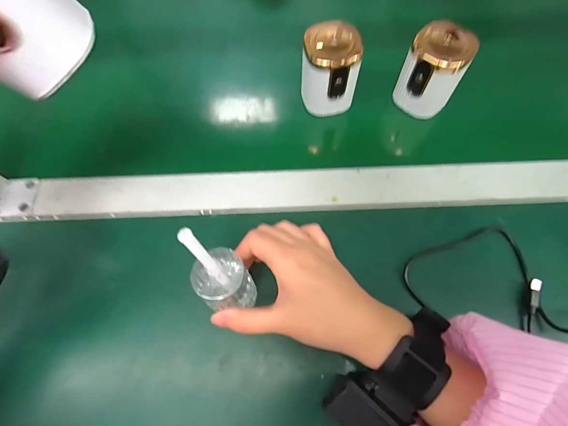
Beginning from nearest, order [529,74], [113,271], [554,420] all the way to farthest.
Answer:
[554,420] → [113,271] → [529,74]

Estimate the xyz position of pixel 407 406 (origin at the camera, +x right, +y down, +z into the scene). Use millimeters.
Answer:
(81, 127, 214)

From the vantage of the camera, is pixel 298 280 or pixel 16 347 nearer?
pixel 298 280

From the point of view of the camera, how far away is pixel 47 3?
0.161 meters

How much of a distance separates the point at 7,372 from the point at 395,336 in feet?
1.048

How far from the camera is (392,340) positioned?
0.701 ft

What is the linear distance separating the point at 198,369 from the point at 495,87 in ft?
2.098

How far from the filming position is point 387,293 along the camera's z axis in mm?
283

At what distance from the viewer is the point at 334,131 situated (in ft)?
1.351

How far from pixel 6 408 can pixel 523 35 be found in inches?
31.88

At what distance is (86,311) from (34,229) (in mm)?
101

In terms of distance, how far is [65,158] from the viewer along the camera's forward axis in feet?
1.312

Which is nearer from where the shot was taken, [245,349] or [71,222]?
[245,349]

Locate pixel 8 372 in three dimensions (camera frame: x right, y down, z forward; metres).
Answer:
(-0.234, 0.135, 0.276)

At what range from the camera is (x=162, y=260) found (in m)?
0.309

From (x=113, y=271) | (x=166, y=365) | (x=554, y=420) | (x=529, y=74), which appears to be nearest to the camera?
(x=554, y=420)

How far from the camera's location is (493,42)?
0.559 meters

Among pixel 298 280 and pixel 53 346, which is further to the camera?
pixel 53 346

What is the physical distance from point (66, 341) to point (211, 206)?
0.568ft

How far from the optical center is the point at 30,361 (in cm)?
28.0

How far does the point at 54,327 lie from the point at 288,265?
0.223m

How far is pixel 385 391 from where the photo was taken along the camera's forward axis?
22.1 cm

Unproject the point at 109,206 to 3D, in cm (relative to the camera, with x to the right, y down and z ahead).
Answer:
(-17.1, -0.6, 31.9)
